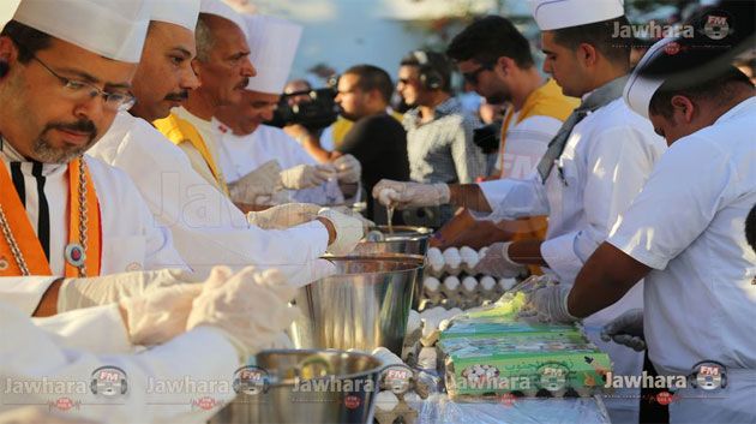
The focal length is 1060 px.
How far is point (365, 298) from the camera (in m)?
2.225
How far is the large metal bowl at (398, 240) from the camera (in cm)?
290.2
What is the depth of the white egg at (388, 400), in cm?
196.1
